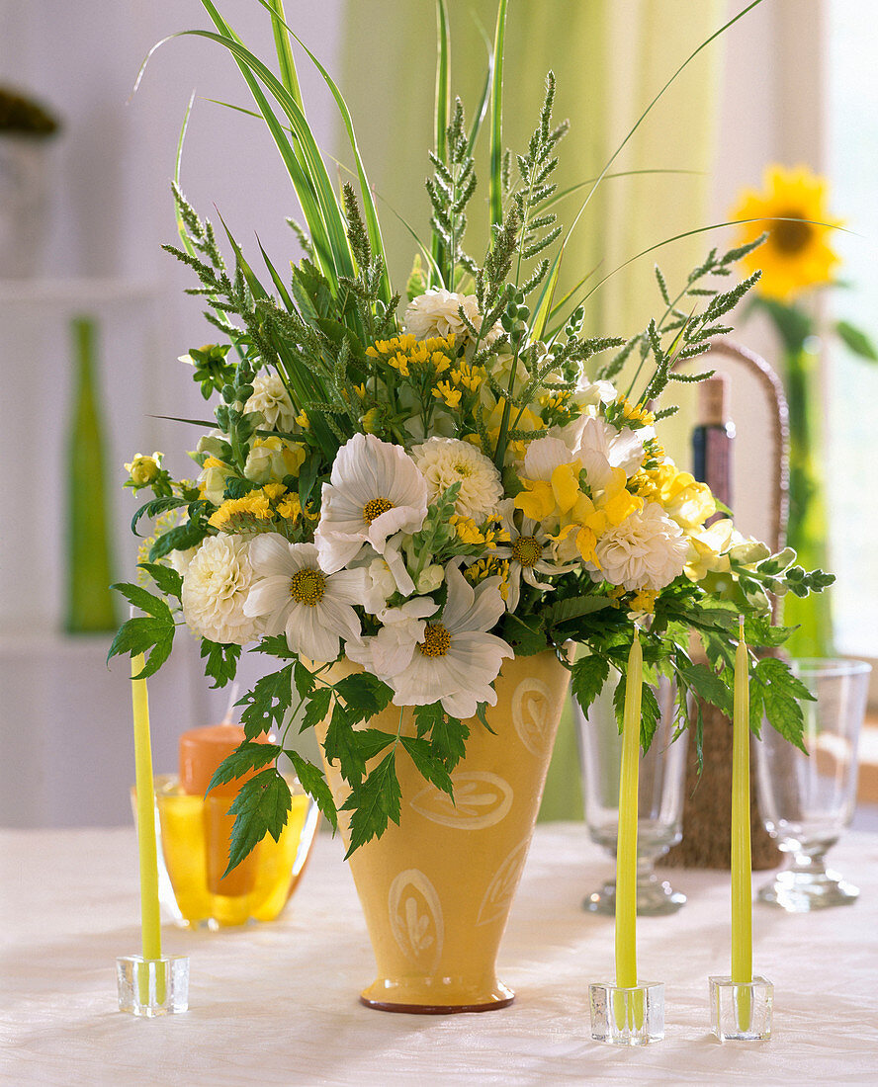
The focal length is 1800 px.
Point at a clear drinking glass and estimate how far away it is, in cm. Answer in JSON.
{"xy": [814, 784], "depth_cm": 132.3}
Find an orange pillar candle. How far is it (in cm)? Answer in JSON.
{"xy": [217, 802], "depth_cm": 124.7}
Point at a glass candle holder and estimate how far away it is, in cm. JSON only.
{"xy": [208, 857], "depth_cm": 125.9}
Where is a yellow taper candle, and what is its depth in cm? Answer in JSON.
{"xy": [741, 819], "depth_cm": 101.0}
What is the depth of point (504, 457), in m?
1.03
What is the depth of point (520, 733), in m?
1.05
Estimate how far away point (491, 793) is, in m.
1.05
